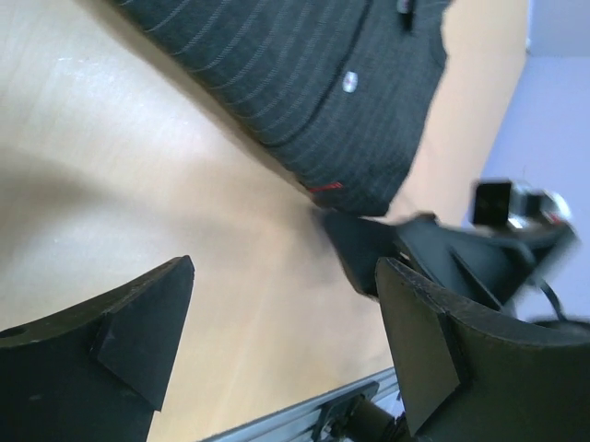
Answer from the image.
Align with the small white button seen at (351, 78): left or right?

right

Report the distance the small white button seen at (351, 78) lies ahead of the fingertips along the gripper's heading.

~10.7 cm

